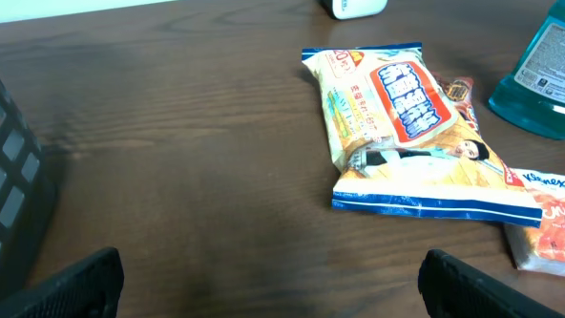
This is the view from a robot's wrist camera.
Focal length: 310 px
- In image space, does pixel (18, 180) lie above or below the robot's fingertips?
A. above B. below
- A.
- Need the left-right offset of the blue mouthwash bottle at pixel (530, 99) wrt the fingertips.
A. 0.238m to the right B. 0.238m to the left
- A.
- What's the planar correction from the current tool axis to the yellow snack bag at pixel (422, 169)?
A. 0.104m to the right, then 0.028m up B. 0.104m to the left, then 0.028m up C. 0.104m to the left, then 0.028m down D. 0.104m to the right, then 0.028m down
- D.
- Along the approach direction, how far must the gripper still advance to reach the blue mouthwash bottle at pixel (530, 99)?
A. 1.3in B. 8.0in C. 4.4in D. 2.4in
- B.
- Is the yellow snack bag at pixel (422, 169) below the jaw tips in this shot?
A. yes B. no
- B.
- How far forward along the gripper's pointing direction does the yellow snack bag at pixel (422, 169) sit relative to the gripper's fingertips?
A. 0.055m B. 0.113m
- B.
